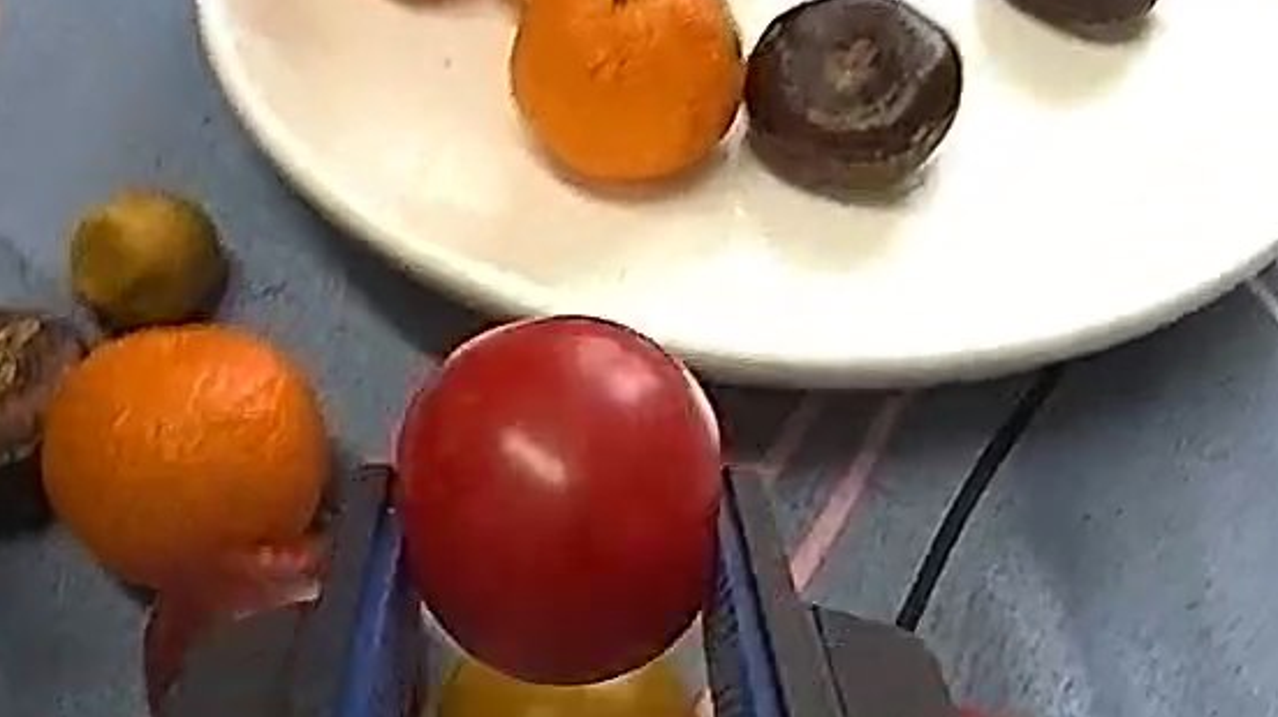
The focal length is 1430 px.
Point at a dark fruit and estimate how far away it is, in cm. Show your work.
Location: (855, 84)
Edges: (746, 93), (959, 93)
Apparent span = 959 - 746 = 213 px
Physical span ≈ 4.0 cm
Distance from the camera = focal length · physical span / apparent span = 1430 · 4.0 / 213 = 26.9 cm
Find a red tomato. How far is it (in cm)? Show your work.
Location: (559, 459)
Edges: (557, 320), (557, 683)
Apparent span = 683 - 320 = 363 px
Physical span ≈ 3.0 cm
Distance from the camera = focal length · physical span / apparent span = 1430 · 3.0 / 363 = 11.8 cm
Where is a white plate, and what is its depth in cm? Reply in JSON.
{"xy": [1100, 188], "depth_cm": 26.6}
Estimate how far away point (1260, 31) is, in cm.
28.5
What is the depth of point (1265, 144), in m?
0.255
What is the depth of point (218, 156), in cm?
29.1
